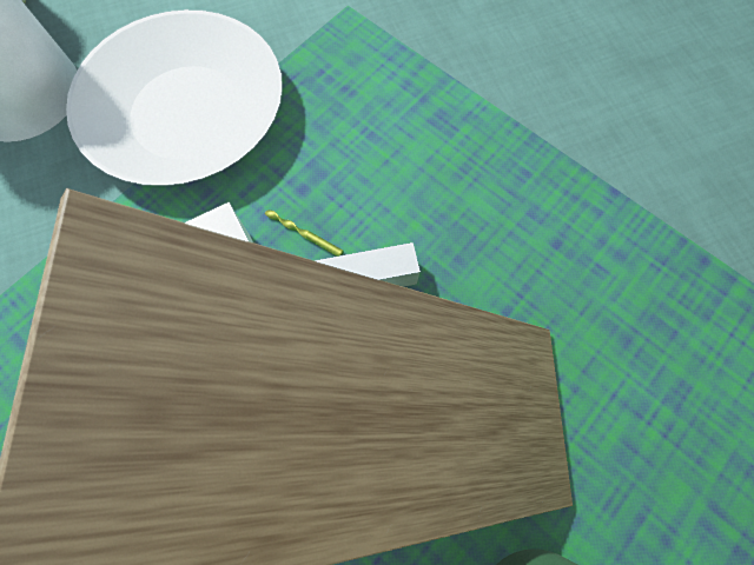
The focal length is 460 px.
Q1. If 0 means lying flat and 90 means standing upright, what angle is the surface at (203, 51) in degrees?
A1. 32

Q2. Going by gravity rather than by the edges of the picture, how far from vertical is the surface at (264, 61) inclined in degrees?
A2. 53

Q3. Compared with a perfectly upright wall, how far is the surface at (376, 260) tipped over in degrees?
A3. 90

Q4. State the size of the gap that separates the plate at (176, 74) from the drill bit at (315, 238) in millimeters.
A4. 36

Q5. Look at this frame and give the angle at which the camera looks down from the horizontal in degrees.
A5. 72

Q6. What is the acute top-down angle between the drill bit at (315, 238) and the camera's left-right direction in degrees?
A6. 31

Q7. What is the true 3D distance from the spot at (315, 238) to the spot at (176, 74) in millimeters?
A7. 169

